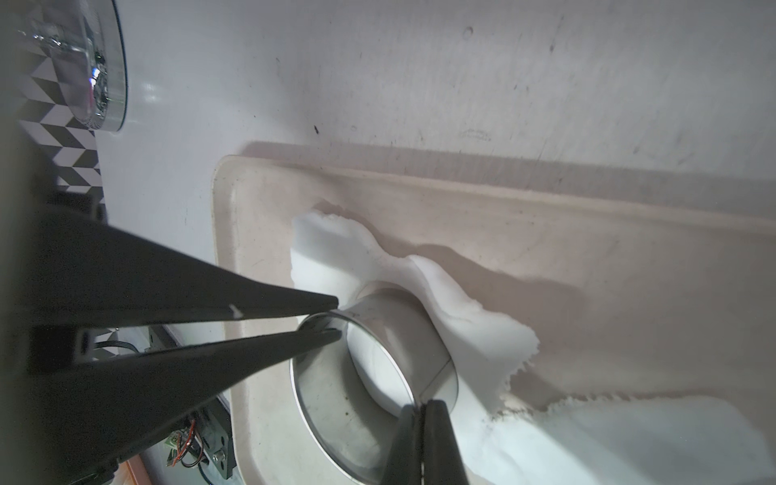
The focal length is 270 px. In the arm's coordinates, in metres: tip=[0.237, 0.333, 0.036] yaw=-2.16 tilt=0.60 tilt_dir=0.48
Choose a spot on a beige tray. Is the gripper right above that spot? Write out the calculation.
Beige tray: pixel (587, 260)
Where the gripper would land: (412, 407)
Error right in the picture ≈ 0.047 m
Error up in the picture ≈ 0.049 m
Picture right, in the arm's axes = (cos(yaw), sin(yaw)) = (cos(-2.16), sin(-2.16)) = (-0.556, -0.831)
Picture up, in the arm's axes = (-sin(yaw), cos(yaw)) = (0.831, -0.556)
Move = error right × picture right + error up × picture up = 0.047 × (-0.556, -0.831) + 0.049 × (0.831, -0.556) = (0.015, -0.066) m
Target = tip + move = (0.237, 0.333) + (0.015, -0.066) = (0.252, 0.267) m
Distance to move = √(0.015² + (-0.066)²) = 0.068 m
Lined up (within 0.02 m)? 0.068 ≥ 0.02, so no
